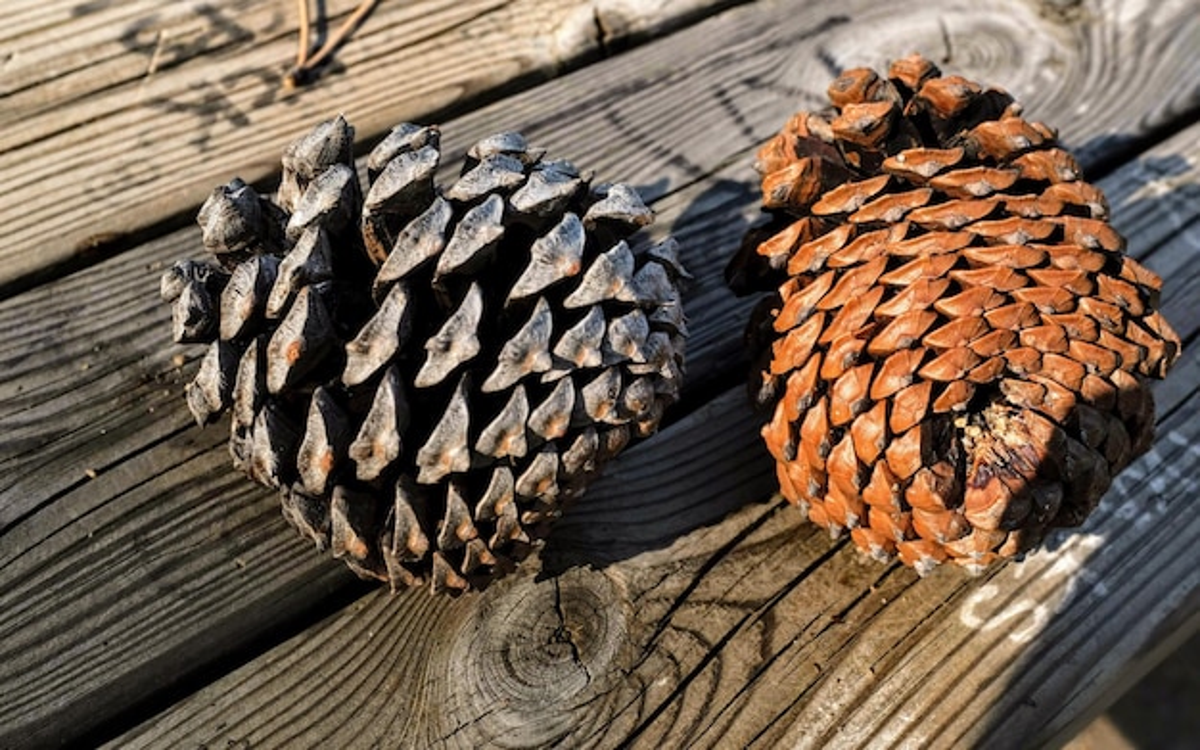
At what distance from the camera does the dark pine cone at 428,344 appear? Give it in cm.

Close to 35.7 centimetres.

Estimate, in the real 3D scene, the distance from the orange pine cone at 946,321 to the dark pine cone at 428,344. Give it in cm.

Roughly 11.9 centimetres.

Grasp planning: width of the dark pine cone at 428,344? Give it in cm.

Around 11.5 centimetres, I'd say.

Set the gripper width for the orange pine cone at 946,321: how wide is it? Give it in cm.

9.6 centimetres

